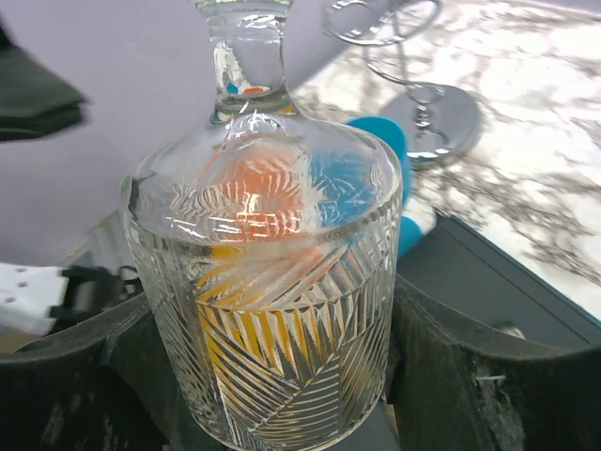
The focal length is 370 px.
**If I drew a straight line from the spot at pixel (358, 274) to the spot at pixel (173, 328), how long would it be in m?**
0.045 m.

**the depth at the spot at pixel (470, 21) in m?**
0.609 m.

**The spot at pixel (320, 169) and the spot at pixel (37, 244): which one is nearer to the camera?**
The spot at pixel (320, 169).

**Depth reading at the spot at pixel (173, 328) in m?**
0.087 m.

**please estimate depth for the spot at pixel (63, 341)
In m, please.**
0.079 m.

